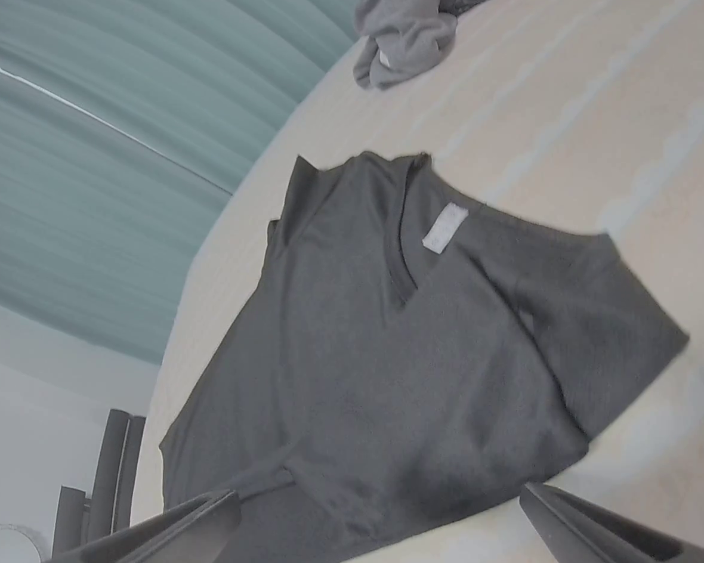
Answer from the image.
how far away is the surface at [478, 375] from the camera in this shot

approx. 0.12 m

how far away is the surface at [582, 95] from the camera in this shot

approx. 0.16 m

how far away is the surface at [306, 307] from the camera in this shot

approx. 0.28 m

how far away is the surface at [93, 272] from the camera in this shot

approx. 1.77 m

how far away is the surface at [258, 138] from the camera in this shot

approx. 1.54 m

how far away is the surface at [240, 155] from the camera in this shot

approx. 1.57 m

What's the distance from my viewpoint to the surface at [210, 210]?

approx. 1.72 m

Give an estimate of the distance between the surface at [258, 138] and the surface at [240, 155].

approx. 0.13 m

